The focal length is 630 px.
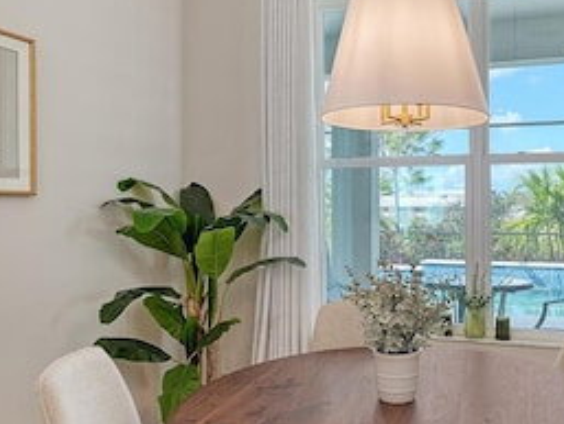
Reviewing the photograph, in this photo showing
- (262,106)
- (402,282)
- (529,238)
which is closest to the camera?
(402,282)

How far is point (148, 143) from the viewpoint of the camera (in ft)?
11.1

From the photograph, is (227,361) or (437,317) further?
(227,361)

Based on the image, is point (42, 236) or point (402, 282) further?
point (42, 236)

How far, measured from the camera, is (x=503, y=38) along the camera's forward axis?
2.82 m

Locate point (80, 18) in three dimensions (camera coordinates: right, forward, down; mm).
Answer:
(-841, 2992, -840)

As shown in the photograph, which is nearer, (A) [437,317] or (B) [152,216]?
(A) [437,317]

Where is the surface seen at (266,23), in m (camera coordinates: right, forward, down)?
(-0.05, 3.23, -0.94)

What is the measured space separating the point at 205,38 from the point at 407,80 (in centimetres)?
227

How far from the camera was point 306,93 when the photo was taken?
3.13 meters

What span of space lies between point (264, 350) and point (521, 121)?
1.66m

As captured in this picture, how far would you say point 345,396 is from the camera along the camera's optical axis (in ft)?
5.60

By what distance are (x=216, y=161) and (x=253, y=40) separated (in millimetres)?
662

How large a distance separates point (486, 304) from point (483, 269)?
166 mm

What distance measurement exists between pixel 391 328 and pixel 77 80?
1.99 metres

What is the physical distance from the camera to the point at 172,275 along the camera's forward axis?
3.52 meters

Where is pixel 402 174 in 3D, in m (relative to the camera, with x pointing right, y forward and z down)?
(0.61, 3.07, -0.19)

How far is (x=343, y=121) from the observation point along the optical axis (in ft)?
6.06

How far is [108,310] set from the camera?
2.81m

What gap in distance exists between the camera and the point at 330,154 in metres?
3.26

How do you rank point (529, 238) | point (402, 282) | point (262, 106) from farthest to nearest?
point (262, 106) > point (529, 238) > point (402, 282)

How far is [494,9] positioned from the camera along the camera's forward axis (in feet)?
9.31

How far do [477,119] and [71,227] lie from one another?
1.91 meters
